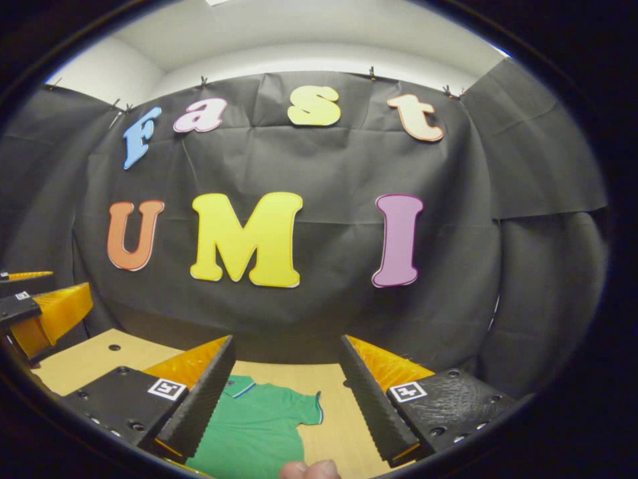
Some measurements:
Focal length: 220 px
> Work out how far the surface at (417,181) is from the camera's viewpoint.
Approximately 64.5 cm.
> Range to the surface at (295,119)?
Depth: 68.7 cm.
> Estimate depth: the surface at (305,127).
About 68.2 cm.
> what depth is the surface at (282,309) at
Depth: 58.2 cm.
> What depth would a depth sensor at the camera report for the surface at (423,247)?
About 61.4 cm.
